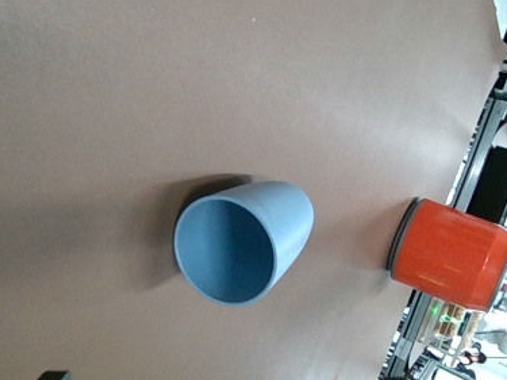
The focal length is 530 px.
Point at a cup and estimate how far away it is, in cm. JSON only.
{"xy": [242, 235], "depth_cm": 40.9}
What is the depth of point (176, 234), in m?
0.363
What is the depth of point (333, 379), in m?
0.998
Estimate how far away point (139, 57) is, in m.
0.282
